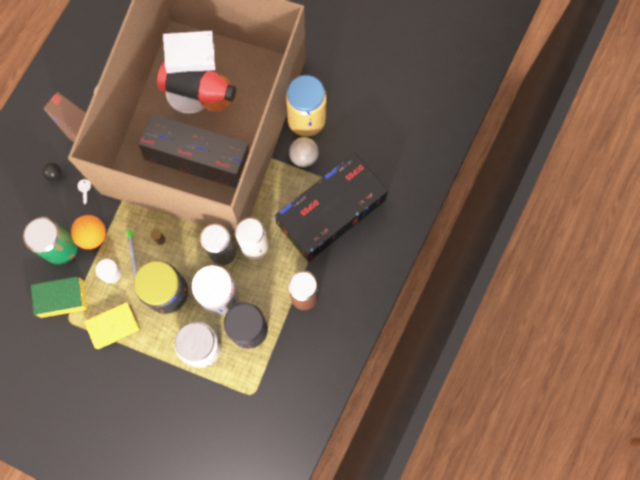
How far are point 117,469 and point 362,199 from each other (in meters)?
0.679

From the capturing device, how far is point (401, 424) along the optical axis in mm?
1192

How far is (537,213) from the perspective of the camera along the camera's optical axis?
8.313 ft

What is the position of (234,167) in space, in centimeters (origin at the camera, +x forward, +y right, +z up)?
(154.8, -16.3, 13.8)

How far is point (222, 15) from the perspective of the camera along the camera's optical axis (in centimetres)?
159.8

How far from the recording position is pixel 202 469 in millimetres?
1501

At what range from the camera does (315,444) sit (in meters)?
1.512

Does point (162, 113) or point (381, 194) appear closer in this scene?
point (381, 194)

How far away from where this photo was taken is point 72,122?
4.854 ft

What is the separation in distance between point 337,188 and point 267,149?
0.154 metres

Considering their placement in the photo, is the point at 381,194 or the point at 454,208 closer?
the point at 381,194

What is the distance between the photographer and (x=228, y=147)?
1.562 m

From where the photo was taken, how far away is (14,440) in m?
1.511

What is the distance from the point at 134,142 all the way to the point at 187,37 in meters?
0.256

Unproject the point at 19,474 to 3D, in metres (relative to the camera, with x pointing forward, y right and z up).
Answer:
(2.351, -0.872, -0.680)

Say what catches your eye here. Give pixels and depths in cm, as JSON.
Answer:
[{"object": "cylinder", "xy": [108, 271], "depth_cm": 154.1}, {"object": "sponge", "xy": [112, 325], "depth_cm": 153.4}]

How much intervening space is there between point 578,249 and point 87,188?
1.552m

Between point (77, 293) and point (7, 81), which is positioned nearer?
point (77, 293)
